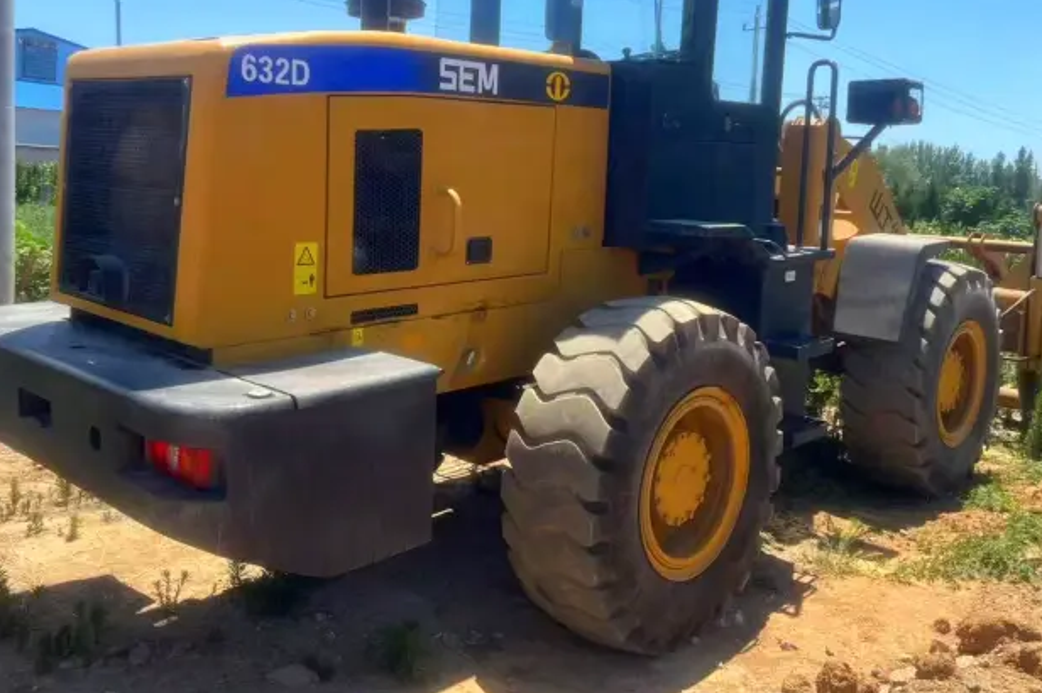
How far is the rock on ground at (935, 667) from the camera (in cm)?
380.1
